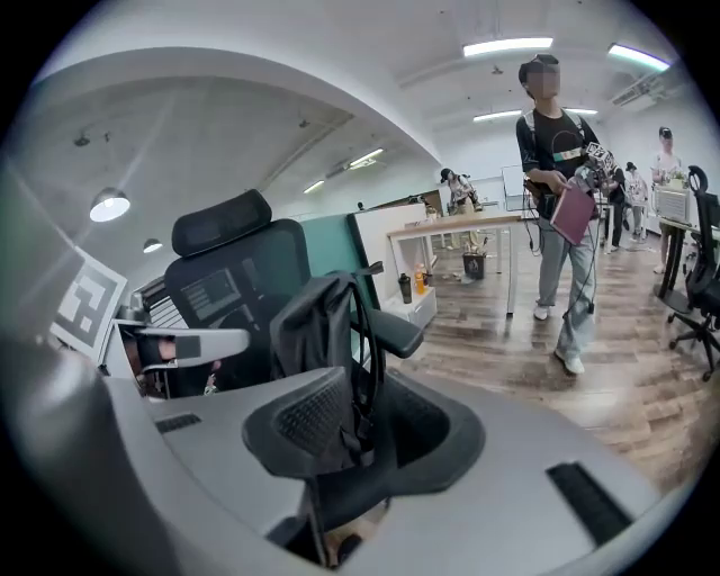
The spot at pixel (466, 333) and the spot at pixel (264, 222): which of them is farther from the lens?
spot at pixel (466, 333)
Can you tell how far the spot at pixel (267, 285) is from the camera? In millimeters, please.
513
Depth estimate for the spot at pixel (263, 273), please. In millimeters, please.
511
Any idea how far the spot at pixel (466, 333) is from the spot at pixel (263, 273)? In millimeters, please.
1296
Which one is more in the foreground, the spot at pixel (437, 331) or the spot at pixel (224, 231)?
spot at pixel (224, 231)
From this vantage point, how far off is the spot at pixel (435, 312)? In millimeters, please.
1413
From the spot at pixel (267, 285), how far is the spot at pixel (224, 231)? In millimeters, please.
242
